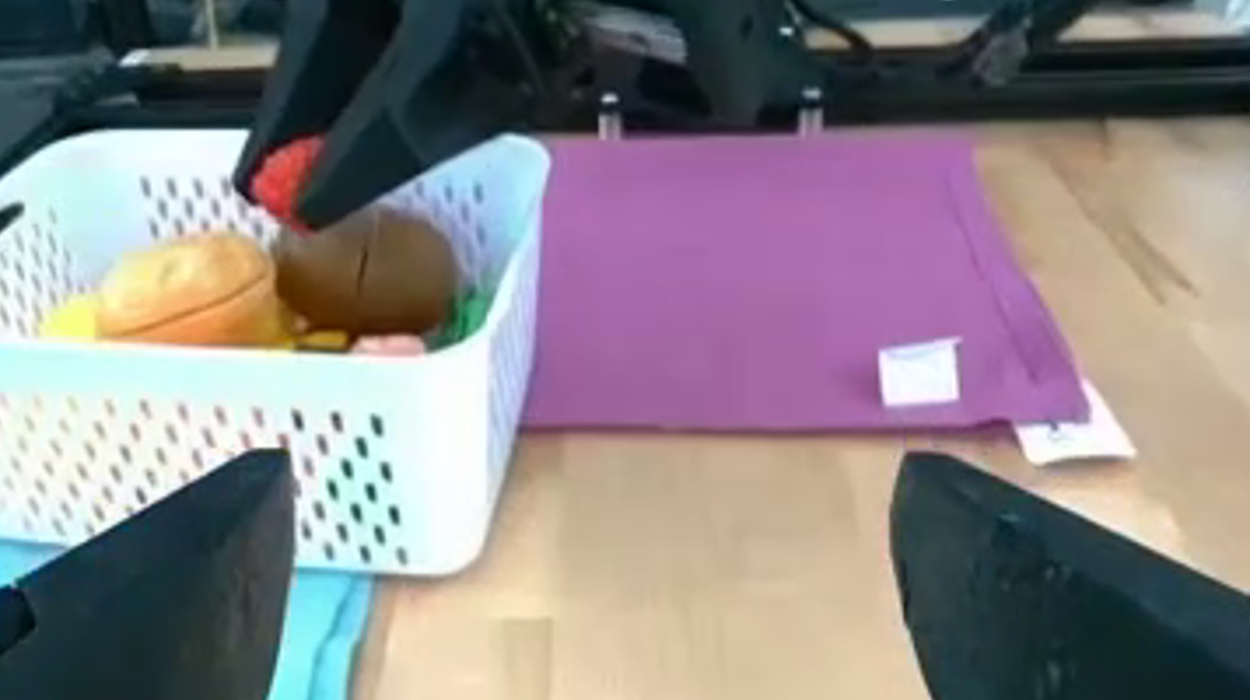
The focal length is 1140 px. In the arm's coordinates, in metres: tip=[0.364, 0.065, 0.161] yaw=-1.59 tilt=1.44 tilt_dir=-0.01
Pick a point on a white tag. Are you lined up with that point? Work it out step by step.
White tag: at (919, 369)
Spot straight below the gripper: below the image
Offset right in the image: about 0.126 m
Offset up in the image: about 0.248 m
Image right, in the arm's axes = (cos(yaw), sin(yaw)) = (cos(-1.59), sin(-1.59)) = (-0.019, -1.000)
Image up, in the arm's axes = (-sin(yaw), cos(yaw)) = (1.000, -0.019)
Move = offset right * image right + offset up * image up = 0.126 * (-0.019, -1.000) + 0.248 * (1.000, -0.019) = (0.246, -0.131) m
New position = tip + move = (0.364, 0.065) + (0.246, -0.131) = (0.610, -0.066) m
Length of the move = sqrt(0.246^2 + (-0.131)^2) = 0.279 m
Lined up (within 0.02 m)? 0.279 >= 0.02, so no
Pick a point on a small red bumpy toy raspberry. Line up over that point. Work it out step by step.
Small red bumpy toy raspberry: at (288, 166)
Spot straight below the gripper: below the image
Offset right in the image: about -0.070 m
Offset up in the image: about 0.204 m
Image right, in the arm's axes = (cos(yaw), sin(yaw)) = (cos(-1.59), sin(-1.59)) = (-0.019, -1.000)
Image up, in the arm's axes = (-sin(yaw), cos(yaw)) = (1.000, -0.019)
Move = offset right * image right + offset up * image up = -0.070 * (-0.019, -1.000) + 0.204 * (1.000, -0.019) = (0.205, 0.066) m
New position = tip + move = (0.364, 0.065) + (0.205, 0.066) = (0.569, 0.131) m
Length of the move = sqrt(0.205^2 + 0.066^2) = 0.215 m
Lined up before the move (within 0.02 m)? 0.215 >= 0.02, so no
